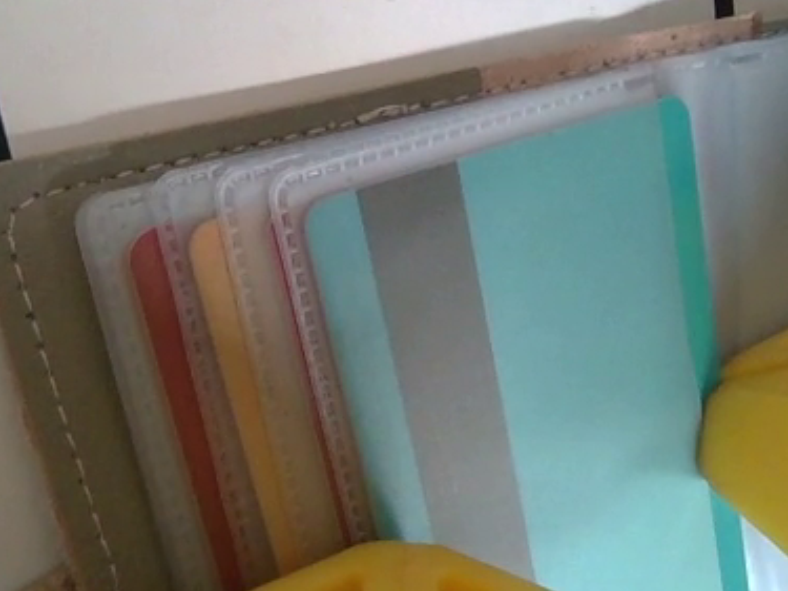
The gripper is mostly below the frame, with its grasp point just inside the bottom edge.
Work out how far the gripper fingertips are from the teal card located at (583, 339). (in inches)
About 1.4 in straight-line.

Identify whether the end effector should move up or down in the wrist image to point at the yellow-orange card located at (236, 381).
Move up in the image.

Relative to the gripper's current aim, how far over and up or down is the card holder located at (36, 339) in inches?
Go 1.4 in left and 1.2 in up.

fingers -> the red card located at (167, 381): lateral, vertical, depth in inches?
Should be 0.9 in left, 1.1 in up and 0.0 in back.

